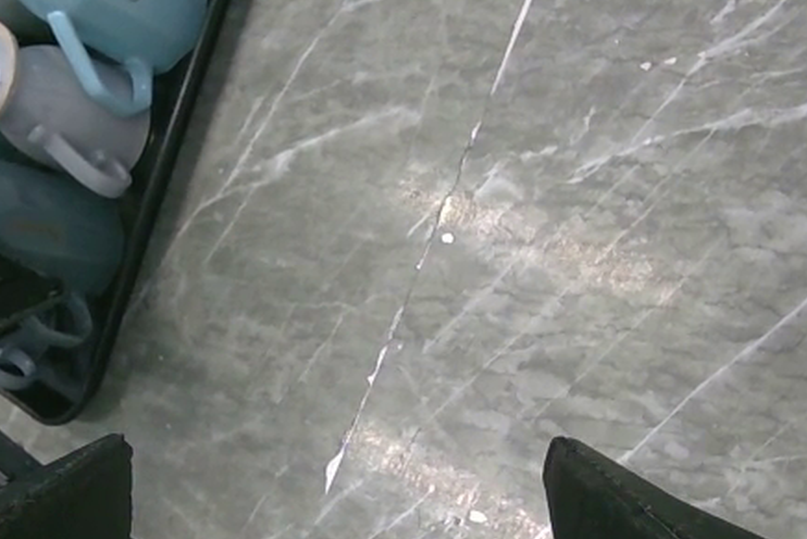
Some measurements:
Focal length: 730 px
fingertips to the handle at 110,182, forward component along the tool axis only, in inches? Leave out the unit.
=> 11.9
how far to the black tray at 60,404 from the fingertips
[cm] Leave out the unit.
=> 41.5
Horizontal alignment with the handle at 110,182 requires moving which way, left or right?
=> left
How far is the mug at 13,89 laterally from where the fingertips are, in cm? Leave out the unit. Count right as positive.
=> -20.0
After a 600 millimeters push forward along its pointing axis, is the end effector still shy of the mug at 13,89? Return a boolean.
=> false
